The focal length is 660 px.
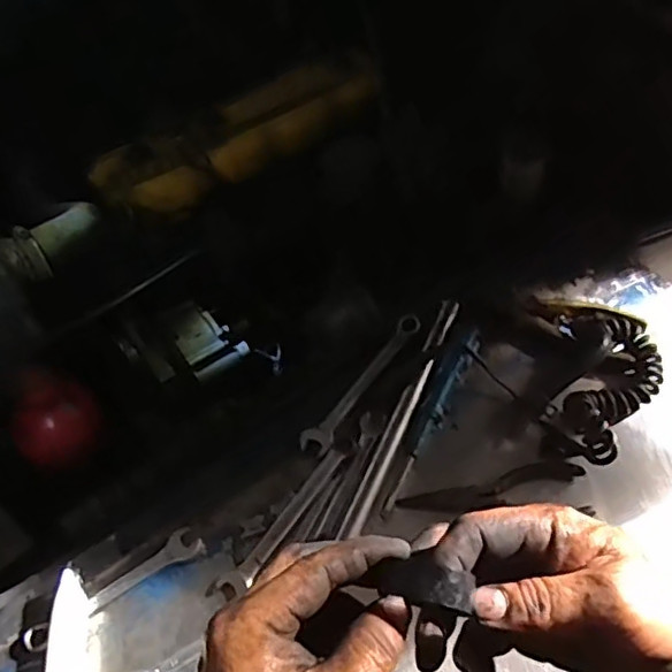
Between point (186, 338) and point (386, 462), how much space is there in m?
0.429

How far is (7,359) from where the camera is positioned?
673 mm

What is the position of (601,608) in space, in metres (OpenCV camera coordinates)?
(0.112, 0.115, 0.278)

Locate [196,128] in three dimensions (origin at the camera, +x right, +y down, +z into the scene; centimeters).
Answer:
(-20.8, -30.8, 97.5)

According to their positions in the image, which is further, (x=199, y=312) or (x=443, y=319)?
(x=199, y=312)

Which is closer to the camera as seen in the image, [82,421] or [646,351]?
[646,351]

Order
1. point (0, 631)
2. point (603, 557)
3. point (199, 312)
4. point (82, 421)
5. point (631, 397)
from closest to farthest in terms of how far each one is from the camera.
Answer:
point (603, 557) → point (0, 631) → point (631, 397) → point (82, 421) → point (199, 312)

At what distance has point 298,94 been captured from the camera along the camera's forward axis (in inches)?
38.28

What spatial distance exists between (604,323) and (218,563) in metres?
0.396

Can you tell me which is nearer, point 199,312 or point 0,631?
point 0,631

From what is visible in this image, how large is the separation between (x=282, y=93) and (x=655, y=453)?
2.326 ft

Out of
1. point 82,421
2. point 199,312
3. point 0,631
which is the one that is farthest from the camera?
point 199,312

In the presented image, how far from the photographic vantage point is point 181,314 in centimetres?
89.4

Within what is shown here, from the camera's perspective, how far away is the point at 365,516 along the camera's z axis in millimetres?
531

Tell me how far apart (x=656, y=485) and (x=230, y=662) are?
0.418 metres

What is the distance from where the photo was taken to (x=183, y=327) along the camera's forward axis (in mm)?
892

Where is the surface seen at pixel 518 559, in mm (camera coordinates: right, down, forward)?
(86, 105, 309)

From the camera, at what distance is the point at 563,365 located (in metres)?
0.607

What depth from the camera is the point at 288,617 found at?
0.273 m

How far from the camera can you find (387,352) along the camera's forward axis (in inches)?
24.53

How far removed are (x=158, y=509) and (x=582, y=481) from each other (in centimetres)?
35.8

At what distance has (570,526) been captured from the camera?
0.311 m

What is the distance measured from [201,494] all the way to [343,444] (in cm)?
12.9
